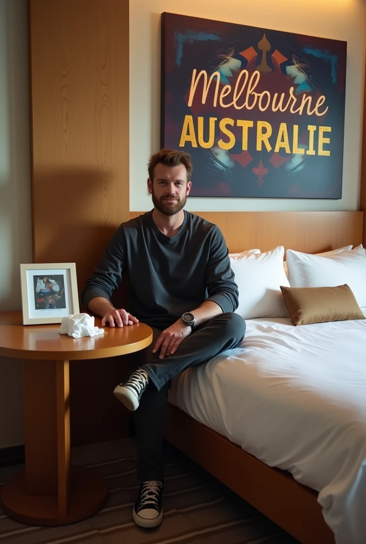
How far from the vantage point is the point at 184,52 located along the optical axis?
2902mm

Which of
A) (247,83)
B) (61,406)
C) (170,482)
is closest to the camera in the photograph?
(61,406)

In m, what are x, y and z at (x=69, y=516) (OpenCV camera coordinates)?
(-0.39, 0.85, 1.91)

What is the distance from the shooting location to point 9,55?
2318 mm

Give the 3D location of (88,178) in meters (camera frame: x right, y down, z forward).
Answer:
(-0.43, -0.42, 2.48)

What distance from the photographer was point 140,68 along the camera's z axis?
112 inches

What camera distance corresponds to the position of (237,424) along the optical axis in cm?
186

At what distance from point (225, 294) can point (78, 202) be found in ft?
2.53

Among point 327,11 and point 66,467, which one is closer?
point 66,467

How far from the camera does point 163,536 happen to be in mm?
1841

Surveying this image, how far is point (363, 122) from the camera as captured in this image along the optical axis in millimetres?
3527

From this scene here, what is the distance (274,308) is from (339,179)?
114 centimetres

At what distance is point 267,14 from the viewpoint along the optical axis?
3.14 m

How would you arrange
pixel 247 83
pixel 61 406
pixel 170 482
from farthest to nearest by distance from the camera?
pixel 247 83 → pixel 170 482 → pixel 61 406

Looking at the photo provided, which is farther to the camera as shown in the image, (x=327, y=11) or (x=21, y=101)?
(x=327, y=11)

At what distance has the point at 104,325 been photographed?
6.78ft

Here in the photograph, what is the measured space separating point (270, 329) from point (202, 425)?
0.61m

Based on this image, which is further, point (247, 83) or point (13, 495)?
point (247, 83)

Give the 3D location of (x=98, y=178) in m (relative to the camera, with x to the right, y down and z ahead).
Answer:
(-0.38, -0.42, 2.52)

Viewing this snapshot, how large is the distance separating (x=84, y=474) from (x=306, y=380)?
1012mm

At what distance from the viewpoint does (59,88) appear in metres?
2.38

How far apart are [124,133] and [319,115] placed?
1.40 meters

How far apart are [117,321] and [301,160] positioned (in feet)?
5.85
